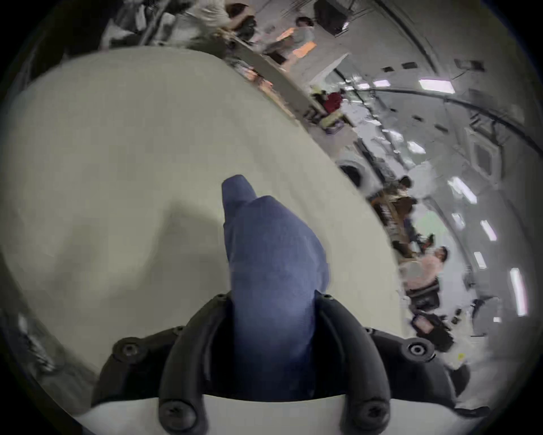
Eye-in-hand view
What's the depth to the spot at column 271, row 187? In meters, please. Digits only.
0.293
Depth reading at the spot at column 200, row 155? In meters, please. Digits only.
0.207
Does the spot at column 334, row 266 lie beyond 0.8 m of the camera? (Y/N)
N
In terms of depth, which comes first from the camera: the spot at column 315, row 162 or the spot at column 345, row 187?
spot at column 315, row 162
